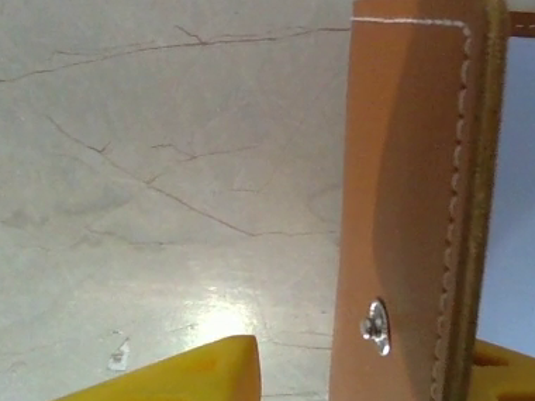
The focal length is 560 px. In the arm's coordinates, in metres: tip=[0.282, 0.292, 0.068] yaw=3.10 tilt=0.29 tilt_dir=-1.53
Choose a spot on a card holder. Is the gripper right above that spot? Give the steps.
Card holder: at (410, 268)
Spot straight below the gripper: (343, 267)
Error right in the image: about 0.011 m
Error up in the image: about 0.019 m
Image right, in the arm's axes = (cos(yaw), sin(yaw)) = (cos(3.10), sin(3.10)) = (-0.999, 0.042)
Image up, in the arm's axes = (-sin(yaw), cos(yaw)) = (-0.042, -0.999)
Move = error right * image right + error up * image up = 0.011 * (-0.999, 0.042) + 0.019 * (-0.042, -0.999) = (-0.012, -0.019) m
Goal = tip + move = (0.282, 0.292) + (-0.012, -0.019) = (0.270, 0.273) m
Length of the move = sqrt((-0.012)^2 + (-0.019)^2) = 0.022 m
Lined up (within 0.02 m)? 0.022 >= 0.02, so no
